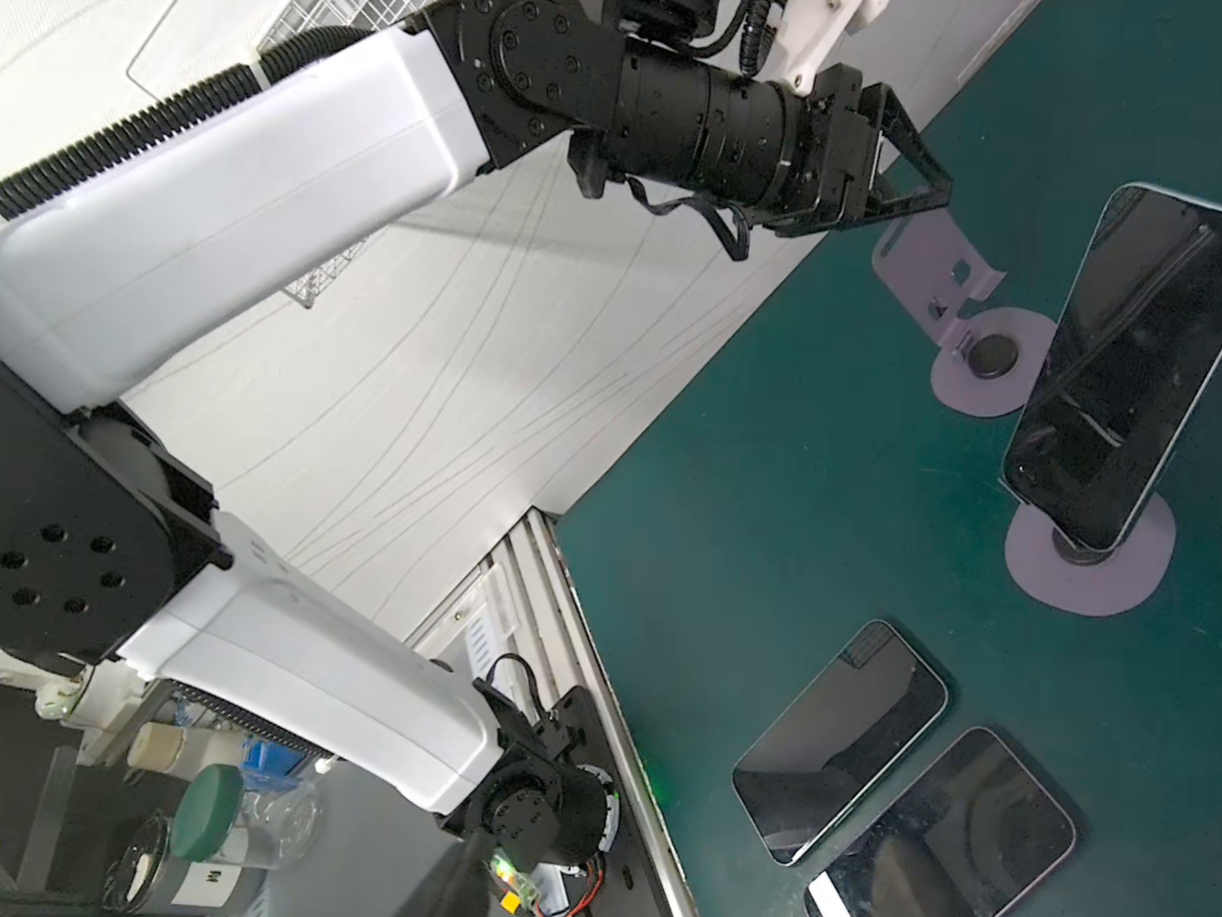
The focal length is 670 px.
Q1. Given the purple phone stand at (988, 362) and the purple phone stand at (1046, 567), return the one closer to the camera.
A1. purple phone stand at (1046, 567)

